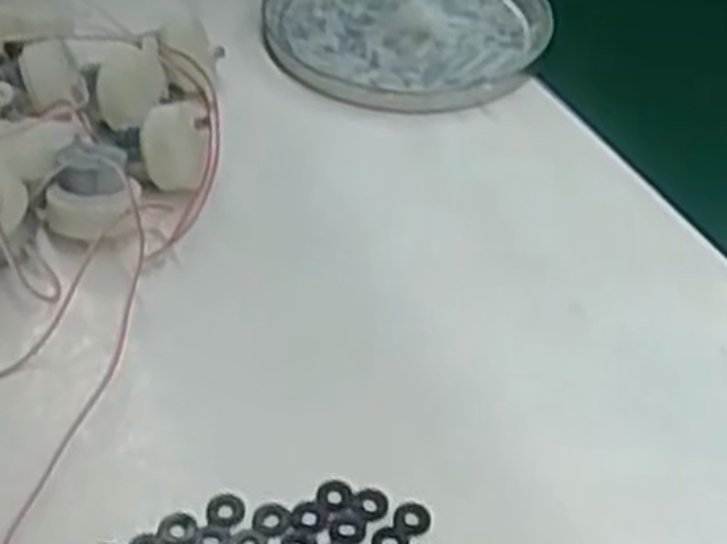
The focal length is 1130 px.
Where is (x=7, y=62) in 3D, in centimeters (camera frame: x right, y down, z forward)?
(-13.6, -8.1, 43.7)

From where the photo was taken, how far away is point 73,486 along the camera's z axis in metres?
0.333

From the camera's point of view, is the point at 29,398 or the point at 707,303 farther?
the point at 707,303

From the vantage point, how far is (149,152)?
16.34 inches

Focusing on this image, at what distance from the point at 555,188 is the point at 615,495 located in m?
0.139

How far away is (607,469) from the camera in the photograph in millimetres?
347

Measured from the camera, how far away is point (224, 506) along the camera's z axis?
1.082 ft

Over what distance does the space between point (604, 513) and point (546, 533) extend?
0.020 m

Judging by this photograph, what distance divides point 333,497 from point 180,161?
14.5 cm

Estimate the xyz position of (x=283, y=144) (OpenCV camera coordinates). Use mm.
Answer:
(-33, -52, 461)

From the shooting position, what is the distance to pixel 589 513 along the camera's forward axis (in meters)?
0.333

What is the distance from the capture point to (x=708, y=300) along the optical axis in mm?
398

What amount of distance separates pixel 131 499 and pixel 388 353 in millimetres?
98

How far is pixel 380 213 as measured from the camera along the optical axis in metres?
0.434

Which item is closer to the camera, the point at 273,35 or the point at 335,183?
the point at 335,183

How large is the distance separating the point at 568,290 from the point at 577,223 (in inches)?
1.41

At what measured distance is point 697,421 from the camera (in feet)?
1.183

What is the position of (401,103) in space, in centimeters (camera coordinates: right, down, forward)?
(1.6, -7.1, 47.2)

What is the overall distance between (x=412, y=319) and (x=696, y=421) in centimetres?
10.0

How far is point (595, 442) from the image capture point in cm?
35.3

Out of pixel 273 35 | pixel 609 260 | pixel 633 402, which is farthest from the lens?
pixel 273 35

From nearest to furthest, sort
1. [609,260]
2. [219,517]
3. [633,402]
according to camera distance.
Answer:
[219,517] < [633,402] < [609,260]

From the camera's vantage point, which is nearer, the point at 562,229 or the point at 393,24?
the point at 562,229
